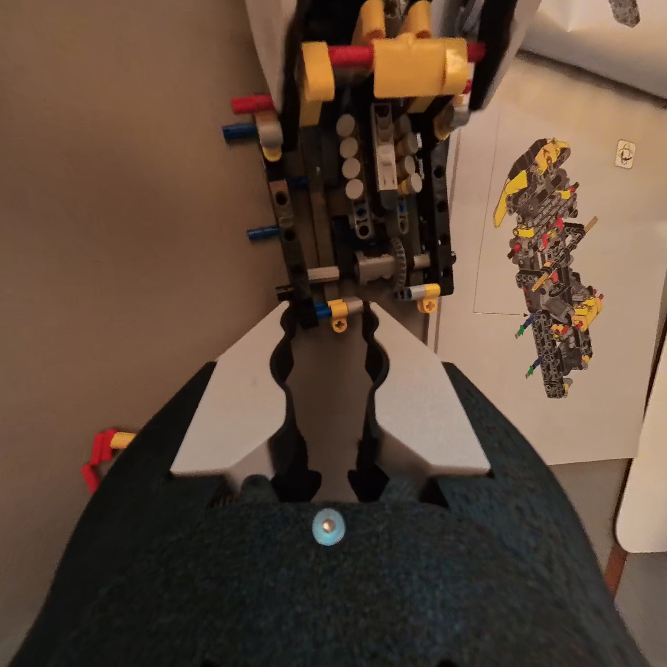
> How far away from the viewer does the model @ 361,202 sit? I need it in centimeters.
~12.3 cm
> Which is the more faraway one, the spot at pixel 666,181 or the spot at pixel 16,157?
the spot at pixel 666,181
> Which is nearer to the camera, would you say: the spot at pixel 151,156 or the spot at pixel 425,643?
the spot at pixel 425,643
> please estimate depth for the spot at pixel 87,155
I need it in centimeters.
~12.6 cm
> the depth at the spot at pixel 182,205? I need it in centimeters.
~13.6 cm
